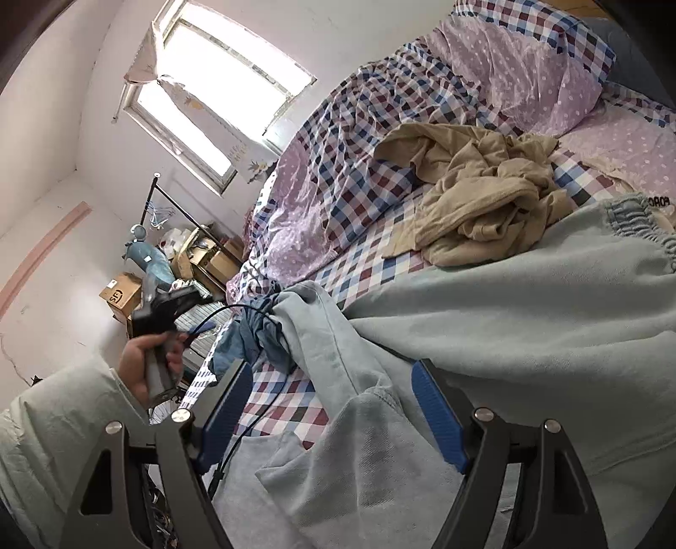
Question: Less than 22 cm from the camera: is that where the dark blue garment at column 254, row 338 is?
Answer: Nope

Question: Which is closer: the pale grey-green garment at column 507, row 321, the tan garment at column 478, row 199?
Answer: The pale grey-green garment is the nearer one.

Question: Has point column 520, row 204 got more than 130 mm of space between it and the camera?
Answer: Yep

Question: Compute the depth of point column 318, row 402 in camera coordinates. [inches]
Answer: Somewhere near 11.5 in.

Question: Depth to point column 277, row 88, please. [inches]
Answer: I'd say 40.2 in.

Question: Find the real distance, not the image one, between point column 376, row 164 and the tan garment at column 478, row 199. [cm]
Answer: About 38.6 cm apart.

